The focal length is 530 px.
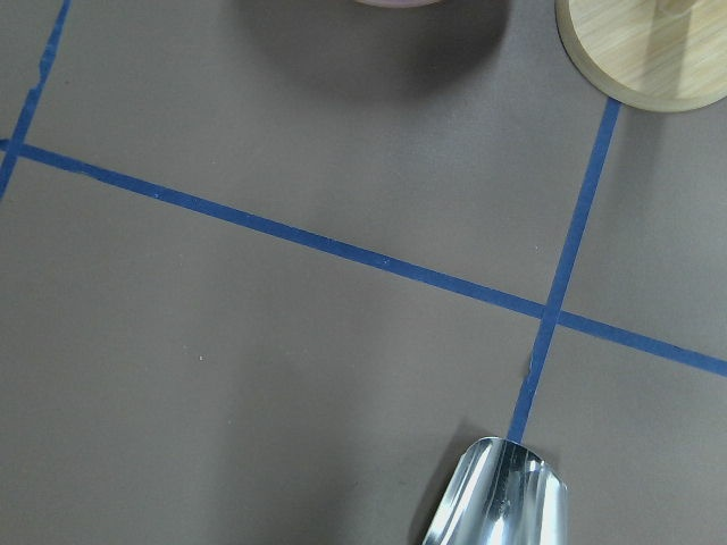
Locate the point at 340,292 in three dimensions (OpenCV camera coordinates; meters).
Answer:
(-0.017, 0.015, 0.362)

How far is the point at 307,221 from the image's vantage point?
1.204ft

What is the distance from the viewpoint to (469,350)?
1.170ft

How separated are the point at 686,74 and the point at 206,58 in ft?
1.10

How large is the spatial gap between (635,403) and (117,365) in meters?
0.35

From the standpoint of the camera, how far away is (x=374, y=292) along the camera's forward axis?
14.24 inches

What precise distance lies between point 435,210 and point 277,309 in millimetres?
129

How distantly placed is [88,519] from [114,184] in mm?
231

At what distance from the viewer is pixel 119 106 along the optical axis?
1.239 feet

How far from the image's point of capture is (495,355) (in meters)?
0.36

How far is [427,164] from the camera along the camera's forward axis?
14.48 inches

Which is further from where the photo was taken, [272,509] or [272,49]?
[272,49]

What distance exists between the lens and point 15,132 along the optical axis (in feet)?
1.24

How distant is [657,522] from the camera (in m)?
0.34

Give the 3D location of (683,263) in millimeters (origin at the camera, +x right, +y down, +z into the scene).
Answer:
(217, -5, 357)

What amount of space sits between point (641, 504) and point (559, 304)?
141 millimetres

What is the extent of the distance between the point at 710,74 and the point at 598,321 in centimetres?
18.4

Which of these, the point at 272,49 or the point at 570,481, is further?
the point at 272,49

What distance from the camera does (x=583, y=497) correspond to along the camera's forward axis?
34.7 centimetres

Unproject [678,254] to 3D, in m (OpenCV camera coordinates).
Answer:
(0.214, -0.011, 0.358)
